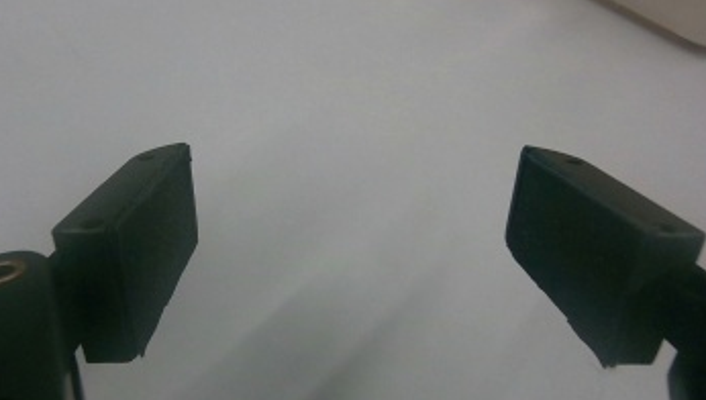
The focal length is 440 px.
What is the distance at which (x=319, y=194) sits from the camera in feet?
0.520

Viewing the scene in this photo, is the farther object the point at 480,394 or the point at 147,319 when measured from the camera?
the point at 480,394

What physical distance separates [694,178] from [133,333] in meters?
0.226

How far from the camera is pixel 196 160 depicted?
159 mm

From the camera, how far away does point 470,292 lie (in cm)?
14.6

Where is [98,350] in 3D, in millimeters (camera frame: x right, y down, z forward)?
(-44, 26, 73)

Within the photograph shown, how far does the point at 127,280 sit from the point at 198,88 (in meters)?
0.127

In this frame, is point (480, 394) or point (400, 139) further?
point (400, 139)

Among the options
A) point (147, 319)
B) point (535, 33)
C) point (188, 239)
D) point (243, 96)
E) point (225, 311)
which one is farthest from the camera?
point (535, 33)

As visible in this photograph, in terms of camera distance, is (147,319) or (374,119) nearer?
(147,319)

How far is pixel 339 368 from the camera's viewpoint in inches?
4.88

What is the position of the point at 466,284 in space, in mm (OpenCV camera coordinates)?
(37, 28, 148)

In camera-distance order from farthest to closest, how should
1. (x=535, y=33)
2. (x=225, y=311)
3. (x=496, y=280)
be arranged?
1. (x=535, y=33)
2. (x=496, y=280)
3. (x=225, y=311)

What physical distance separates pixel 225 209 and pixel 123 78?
80mm

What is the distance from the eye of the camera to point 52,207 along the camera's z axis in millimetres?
136

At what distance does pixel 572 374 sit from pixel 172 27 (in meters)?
0.210

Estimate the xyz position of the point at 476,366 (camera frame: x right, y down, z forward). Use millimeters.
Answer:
(36, 48, 132)

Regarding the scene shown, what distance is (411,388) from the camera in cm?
12.5

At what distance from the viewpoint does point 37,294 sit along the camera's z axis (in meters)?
0.061

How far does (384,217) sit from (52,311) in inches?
4.43

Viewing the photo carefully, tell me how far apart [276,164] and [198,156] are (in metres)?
0.029

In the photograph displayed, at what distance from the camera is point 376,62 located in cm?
21.1

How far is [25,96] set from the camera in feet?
0.530
